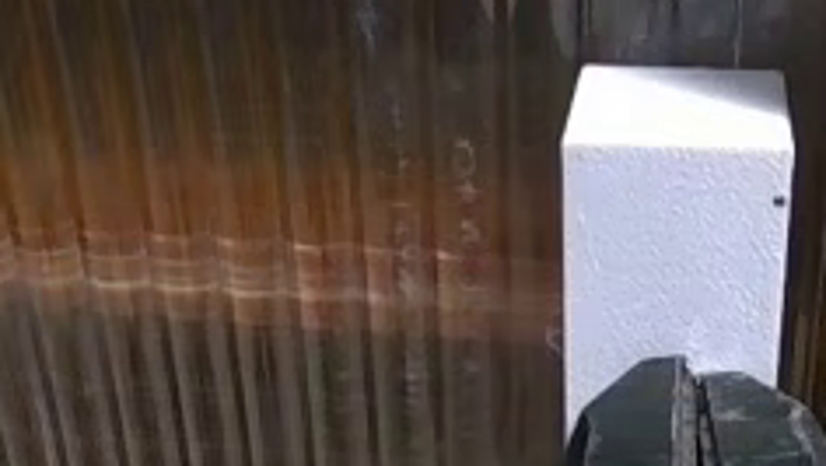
- Any idea how wide the white handle is (meters)?
- A gripper closing on the white handle needs an opening of about 0.018m.
